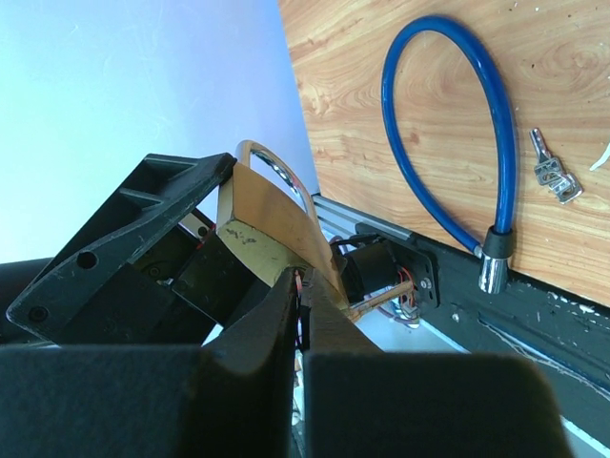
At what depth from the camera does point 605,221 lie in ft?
0.843

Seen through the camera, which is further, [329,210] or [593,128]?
[329,210]

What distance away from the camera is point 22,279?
26.0cm

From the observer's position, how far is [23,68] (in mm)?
636

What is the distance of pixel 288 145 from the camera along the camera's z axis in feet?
2.577

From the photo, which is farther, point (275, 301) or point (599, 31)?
point (599, 31)

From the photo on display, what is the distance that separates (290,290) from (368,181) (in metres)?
0.468

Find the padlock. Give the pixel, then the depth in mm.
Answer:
(264, 224), 153 mm

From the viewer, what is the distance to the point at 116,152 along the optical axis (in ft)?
2.303

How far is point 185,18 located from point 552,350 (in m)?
0.704

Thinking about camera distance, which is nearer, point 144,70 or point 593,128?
point 593,128

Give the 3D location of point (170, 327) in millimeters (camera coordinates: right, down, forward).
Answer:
(-76, 56, 236)

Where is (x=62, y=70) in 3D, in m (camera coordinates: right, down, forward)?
(-0.380, -0.249, 0.652)

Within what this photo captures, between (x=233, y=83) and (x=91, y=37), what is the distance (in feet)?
0.751

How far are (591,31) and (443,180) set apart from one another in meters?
0.192

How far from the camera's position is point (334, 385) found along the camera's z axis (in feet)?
0.106

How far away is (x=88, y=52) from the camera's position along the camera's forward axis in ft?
2.155

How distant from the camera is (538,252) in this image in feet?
1.042

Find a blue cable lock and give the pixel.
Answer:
[436, 123]
